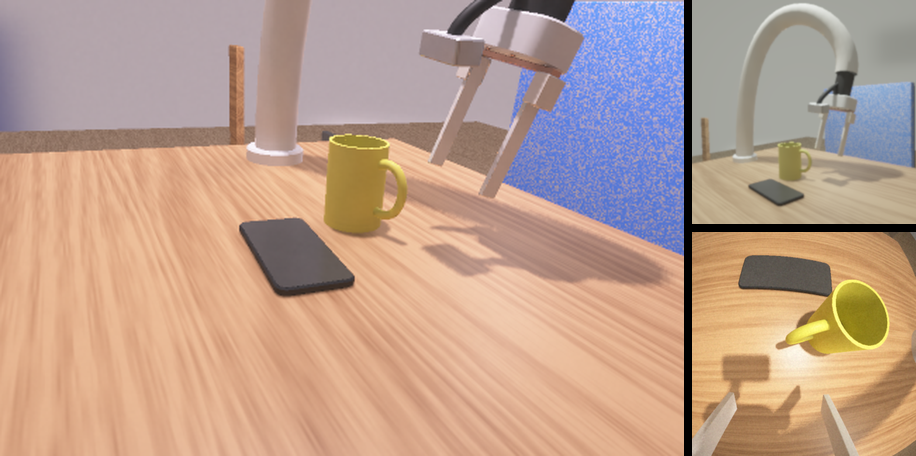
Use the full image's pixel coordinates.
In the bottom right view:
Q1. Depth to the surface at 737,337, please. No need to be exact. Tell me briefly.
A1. Depth: 17 cm.

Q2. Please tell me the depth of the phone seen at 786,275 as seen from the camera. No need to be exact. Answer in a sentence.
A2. It's 19 cm away.

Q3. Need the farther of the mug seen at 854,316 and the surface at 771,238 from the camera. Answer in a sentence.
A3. That would be the surface at 771,238.

